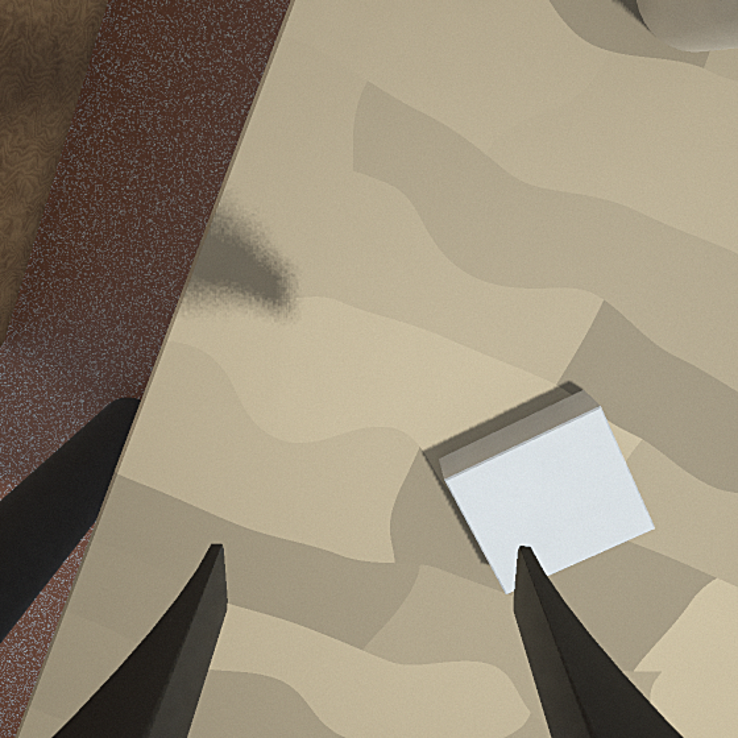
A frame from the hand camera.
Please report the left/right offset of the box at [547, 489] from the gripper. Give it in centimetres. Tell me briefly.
7.9 centimeters to the right, more or less.

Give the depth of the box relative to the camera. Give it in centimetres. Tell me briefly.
About 29.5 centimeters.

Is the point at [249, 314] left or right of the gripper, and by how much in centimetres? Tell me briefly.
For the point at [249, 314]: 5.5 centimeters to the left.

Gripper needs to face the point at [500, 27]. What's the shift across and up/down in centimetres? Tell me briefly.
5.1 centimeters to the right and 13.7 centimeters up, roughly.

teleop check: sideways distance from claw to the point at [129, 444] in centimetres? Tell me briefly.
Estimate: 11.5 centimeters to the left.

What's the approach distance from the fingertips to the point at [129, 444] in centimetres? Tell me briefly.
15.8 centimeters in the pointing direction.

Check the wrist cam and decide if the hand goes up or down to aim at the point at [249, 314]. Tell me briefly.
Go up.

